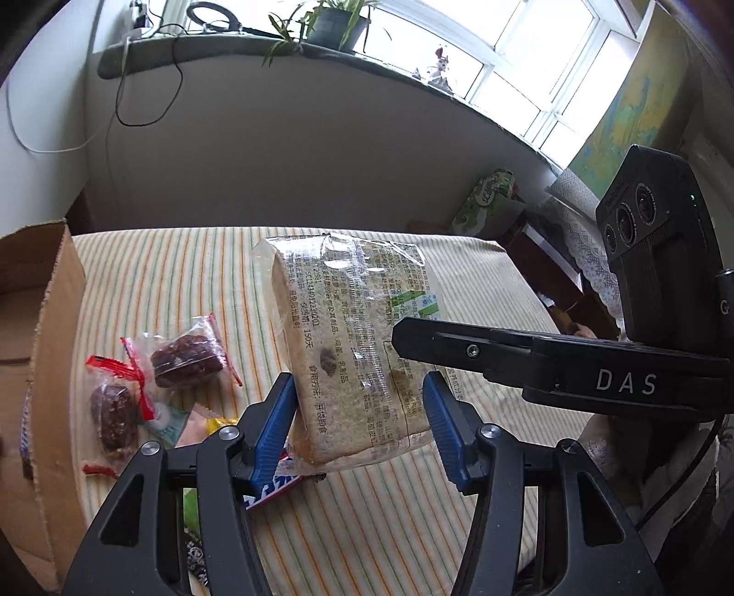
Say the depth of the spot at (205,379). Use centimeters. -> approximately 16.9 cm
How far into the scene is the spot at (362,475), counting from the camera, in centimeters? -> approximately 16.7 cm
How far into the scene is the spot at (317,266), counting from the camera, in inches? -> approximately 4.9 in
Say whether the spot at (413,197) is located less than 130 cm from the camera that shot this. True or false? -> true
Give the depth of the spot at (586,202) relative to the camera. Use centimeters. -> approximately 91.4 cm
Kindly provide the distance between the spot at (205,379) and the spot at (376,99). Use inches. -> approximately 25.1 in
